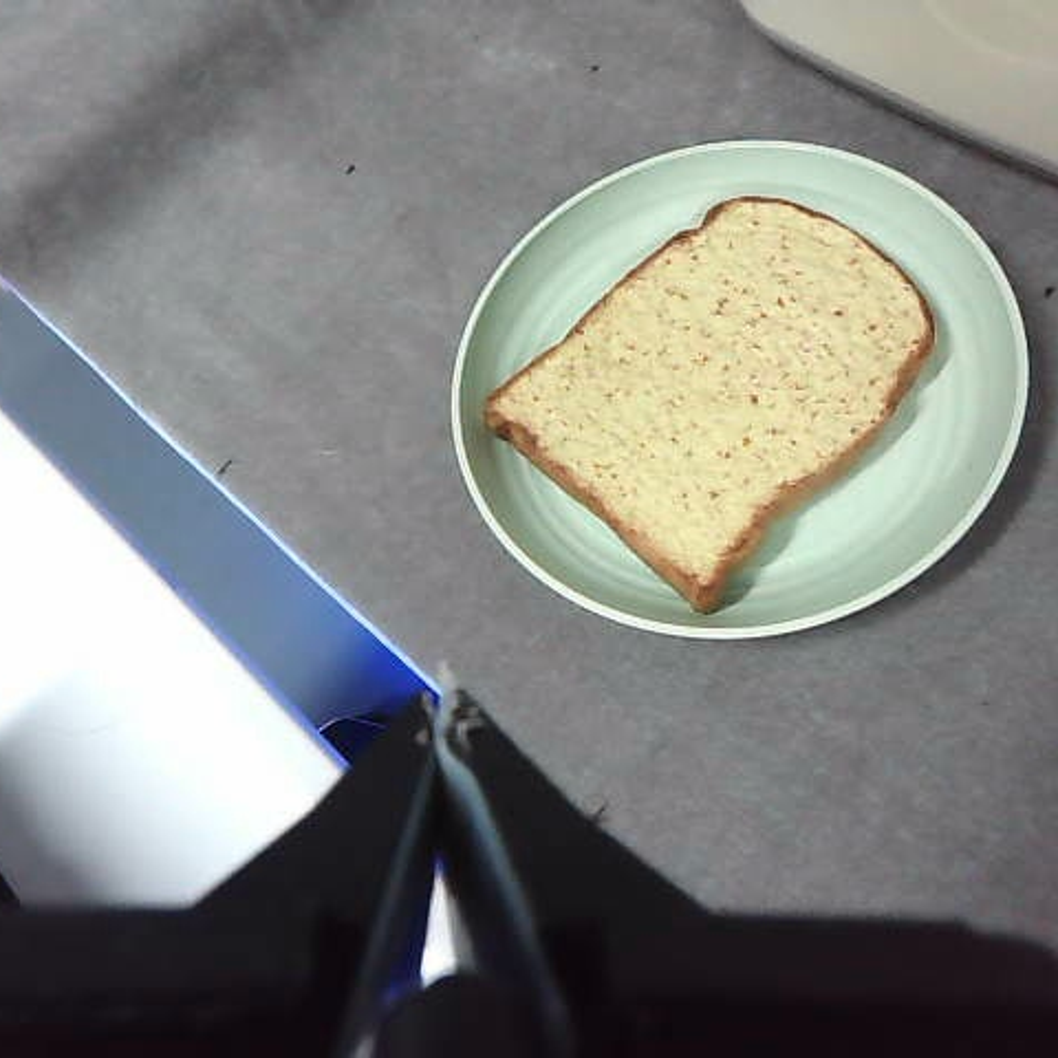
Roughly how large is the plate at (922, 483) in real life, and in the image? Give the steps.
Actual size ≈ 19.7 cm
Opposite edges: (452, 390), (1026, 390)
Apparent size = 1026 - 452 = 574 px
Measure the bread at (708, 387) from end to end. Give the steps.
Actual size ≈ 14.2 cm
Opposite edges: (593, 513), (853, 231)
Apparent size = sqrt((853 - 593)^2 + (513 - 231)^2) = 384 px
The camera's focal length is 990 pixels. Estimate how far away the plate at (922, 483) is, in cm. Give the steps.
Depth = focal length * actual size / apparent size = 990 * 19.7 / 574 = 34.0 cm
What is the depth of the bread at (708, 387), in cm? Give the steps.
Depth = focal length * actual size / apparent size = 990 * 14.2 / 384 = 36.6 cm
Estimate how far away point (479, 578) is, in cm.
38.8
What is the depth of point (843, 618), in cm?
34.3
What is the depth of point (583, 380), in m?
0.38
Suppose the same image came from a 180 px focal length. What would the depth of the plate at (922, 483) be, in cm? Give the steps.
Depth = focal length * actual size / apparent size = 180 * 19.7 / 574 = 6.2 cm
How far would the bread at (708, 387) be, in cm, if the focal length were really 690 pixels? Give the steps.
Depth = focal length * actual size / apparent size = 690 * 14.2 / 384 = 25.5 cm
